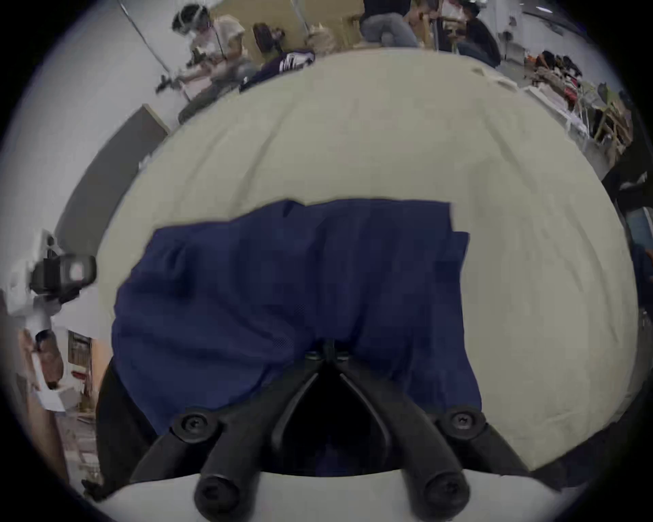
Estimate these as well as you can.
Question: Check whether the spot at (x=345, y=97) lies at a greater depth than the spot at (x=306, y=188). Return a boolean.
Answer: true

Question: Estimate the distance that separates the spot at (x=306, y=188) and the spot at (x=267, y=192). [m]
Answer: 0.042

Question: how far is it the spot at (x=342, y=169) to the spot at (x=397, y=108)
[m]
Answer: 0.134

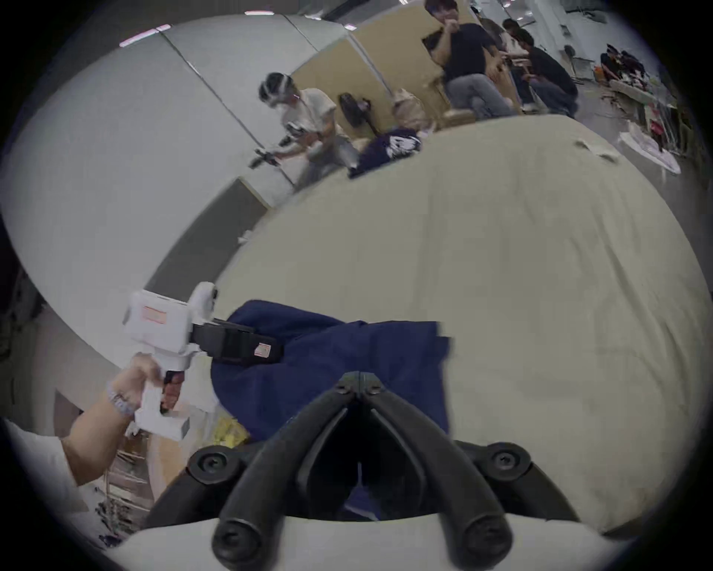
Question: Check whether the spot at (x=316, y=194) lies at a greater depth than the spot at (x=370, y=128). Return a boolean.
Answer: false

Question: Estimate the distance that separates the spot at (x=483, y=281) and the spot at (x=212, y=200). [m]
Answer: 1.688

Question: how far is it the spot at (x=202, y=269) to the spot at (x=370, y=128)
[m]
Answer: 1.778

